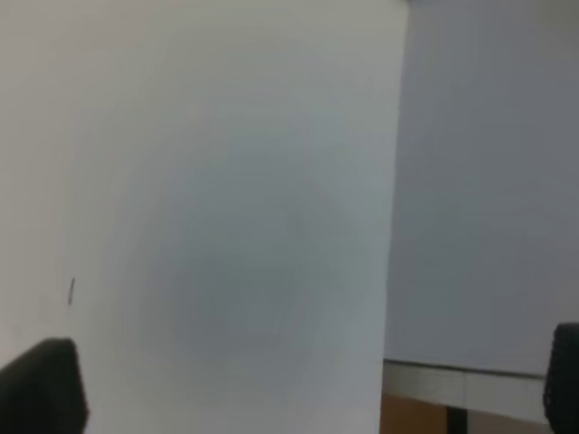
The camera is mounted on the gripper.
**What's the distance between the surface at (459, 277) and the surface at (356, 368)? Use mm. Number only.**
125

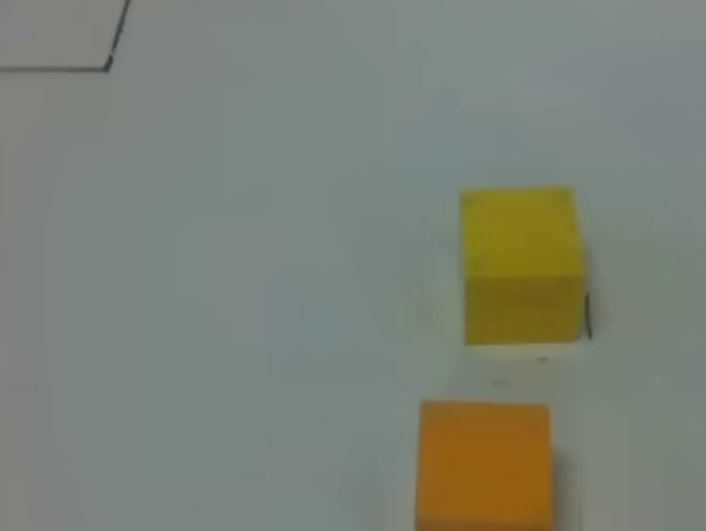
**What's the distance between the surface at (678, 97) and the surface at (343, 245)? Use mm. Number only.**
159

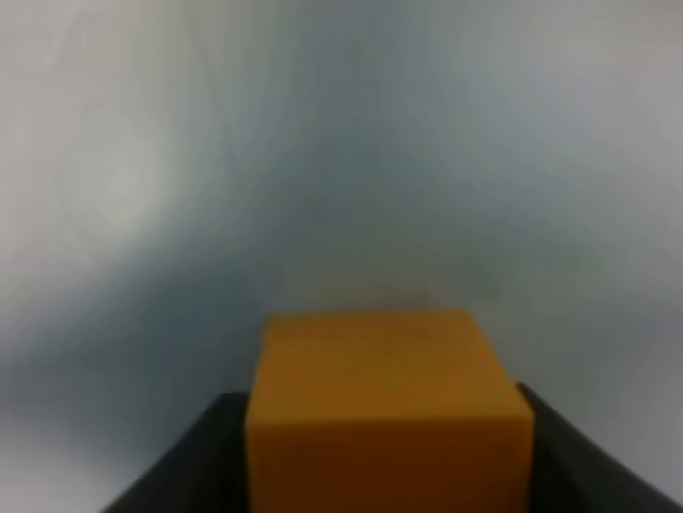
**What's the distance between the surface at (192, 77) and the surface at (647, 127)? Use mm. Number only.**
84

